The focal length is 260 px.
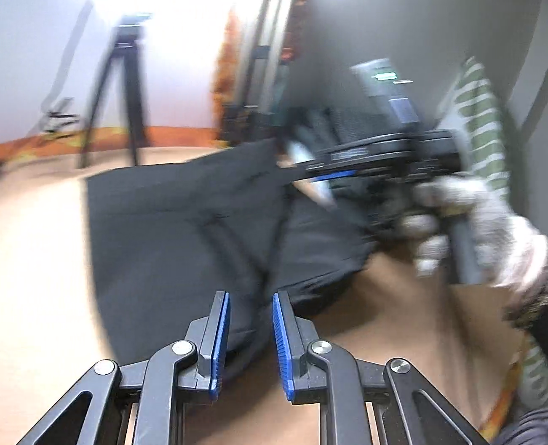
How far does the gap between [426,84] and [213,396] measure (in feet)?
2.307

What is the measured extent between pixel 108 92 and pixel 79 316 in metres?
0.250

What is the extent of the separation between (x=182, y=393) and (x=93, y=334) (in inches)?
5.67

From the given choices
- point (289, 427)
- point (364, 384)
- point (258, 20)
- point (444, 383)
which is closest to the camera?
point (364, 384)

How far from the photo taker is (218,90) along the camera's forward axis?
356 mm

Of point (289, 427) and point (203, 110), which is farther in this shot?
point (203, 110)

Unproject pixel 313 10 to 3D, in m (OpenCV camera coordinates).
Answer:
(0.063, -0.302, 0.275)

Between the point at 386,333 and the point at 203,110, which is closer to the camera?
the point at 386,333

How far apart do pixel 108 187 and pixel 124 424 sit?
0.718 feet

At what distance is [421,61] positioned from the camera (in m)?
0.437

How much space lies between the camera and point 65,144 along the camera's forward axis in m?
0.251

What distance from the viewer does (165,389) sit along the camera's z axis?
0.181ft

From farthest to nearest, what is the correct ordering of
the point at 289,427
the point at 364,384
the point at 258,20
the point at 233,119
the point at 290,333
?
the point at 233,119
the point at 258,20
the point at 289,427
the point at 290,333
the point at 364,384

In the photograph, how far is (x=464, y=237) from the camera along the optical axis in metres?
0.145

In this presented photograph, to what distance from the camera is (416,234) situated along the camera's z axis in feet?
0.521

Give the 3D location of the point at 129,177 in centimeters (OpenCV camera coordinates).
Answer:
(-14.3, -4.6, 22.8)

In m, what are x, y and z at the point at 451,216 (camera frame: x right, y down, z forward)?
(0.123, -0.005, 0.149)

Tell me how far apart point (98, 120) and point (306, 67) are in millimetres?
301

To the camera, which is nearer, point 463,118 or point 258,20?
point 258,20

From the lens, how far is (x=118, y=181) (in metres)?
0.220

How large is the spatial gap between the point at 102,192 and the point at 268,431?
0.253 m

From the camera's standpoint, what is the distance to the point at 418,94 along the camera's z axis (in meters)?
0.506

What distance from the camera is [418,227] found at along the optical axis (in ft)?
0.513
